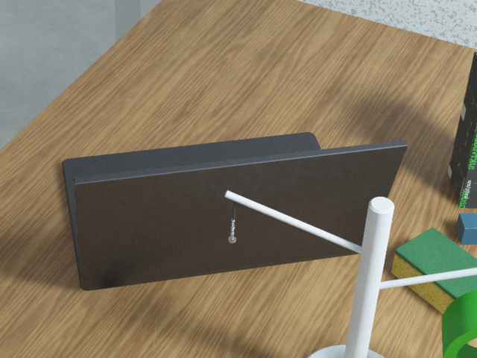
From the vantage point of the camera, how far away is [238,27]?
5.275ft

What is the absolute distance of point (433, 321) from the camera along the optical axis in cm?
114.8

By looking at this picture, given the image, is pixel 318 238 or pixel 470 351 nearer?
pixel 470 351

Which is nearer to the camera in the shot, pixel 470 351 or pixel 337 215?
pixel 470 351

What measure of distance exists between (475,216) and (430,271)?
5.15 inches

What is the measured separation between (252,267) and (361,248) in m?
0.287

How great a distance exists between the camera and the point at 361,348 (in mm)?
1003

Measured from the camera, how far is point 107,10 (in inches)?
114.40

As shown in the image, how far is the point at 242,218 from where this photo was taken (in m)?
1.102

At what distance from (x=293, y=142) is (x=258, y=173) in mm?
342

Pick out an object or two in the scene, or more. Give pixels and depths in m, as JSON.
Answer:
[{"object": "sponge", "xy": [432, 260], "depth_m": 1.167}]

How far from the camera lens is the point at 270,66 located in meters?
1.529

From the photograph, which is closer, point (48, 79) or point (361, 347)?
point (361, 347)

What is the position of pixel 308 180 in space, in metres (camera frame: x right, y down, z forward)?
(0.073, 0.001, 1.065)

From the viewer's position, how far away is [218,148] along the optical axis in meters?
1.354

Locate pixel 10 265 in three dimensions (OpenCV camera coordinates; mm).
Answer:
(-266, 101, 1190)

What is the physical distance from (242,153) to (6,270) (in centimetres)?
34.9

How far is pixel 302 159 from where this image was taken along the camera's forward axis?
3.380 feet
